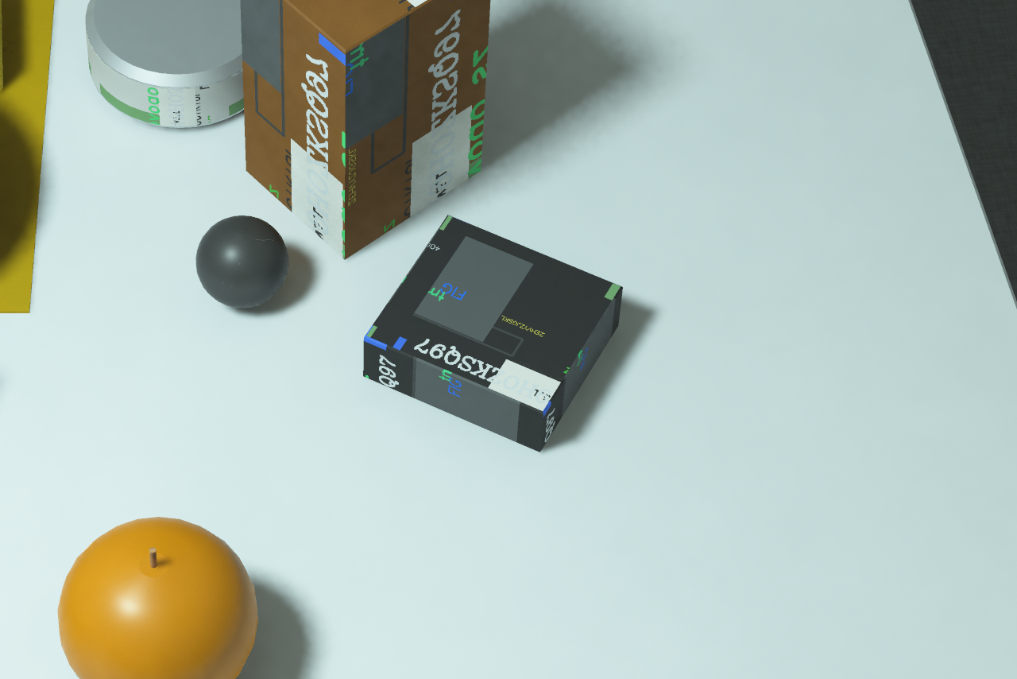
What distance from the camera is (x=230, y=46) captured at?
1359 mm

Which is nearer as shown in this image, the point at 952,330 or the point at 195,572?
the point at 195,572

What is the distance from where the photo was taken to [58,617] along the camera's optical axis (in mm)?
1162

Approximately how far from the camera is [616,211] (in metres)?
1.35

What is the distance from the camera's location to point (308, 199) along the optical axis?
1.32m

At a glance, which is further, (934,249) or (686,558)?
(934,249)

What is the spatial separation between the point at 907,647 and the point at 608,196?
26.2 cm

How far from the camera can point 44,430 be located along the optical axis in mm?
1267

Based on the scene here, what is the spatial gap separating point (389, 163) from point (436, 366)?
0.327 feet

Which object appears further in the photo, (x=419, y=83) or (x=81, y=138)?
(x=81, y=138)

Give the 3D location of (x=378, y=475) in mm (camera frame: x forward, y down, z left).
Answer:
(1260, 57, 54)

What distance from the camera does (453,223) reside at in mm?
1309

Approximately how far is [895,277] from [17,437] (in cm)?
38.9

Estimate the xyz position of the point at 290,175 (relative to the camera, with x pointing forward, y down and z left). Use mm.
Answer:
(1326, -72, 95)

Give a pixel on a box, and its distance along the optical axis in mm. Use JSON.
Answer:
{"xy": [493, 332], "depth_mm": 1273}

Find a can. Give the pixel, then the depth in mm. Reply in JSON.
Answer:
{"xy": [168, 59], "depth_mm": 1352}

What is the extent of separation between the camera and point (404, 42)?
4.109 feet

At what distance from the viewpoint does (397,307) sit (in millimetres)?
1279

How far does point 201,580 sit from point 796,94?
414 millimetres
